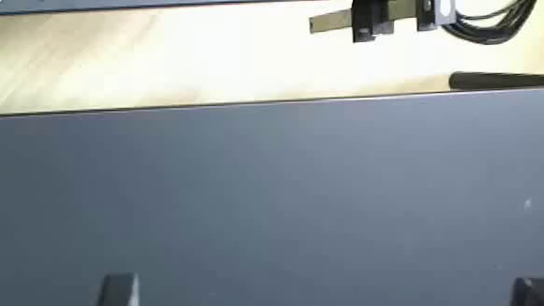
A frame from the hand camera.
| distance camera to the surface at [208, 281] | 26.0 in. |
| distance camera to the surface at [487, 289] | 30.3 in. |
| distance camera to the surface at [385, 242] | 28.3 in. |
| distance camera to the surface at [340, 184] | 27.3 in. |
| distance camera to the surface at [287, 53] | 57.7 in. |
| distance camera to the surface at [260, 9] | 56.4 in. |
